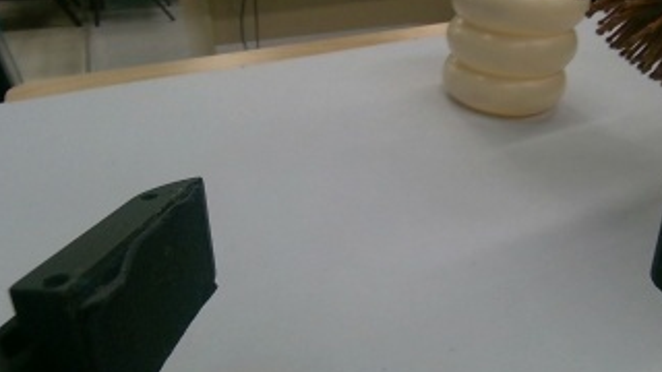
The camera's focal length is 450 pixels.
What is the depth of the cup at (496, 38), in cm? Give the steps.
Real size ~ 10.0 cm
Endpoints: (447, 33), (576, 47)
Apparent size = sqrt((576 - 447)**2 + (47 - 33)**2) = 130 px
Distance = focal length * real size / apparent size = 450 * 10.0 / 130 = 34.6 cm
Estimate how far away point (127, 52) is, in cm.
236.7
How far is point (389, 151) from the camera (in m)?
0.316
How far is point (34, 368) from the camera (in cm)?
5.6
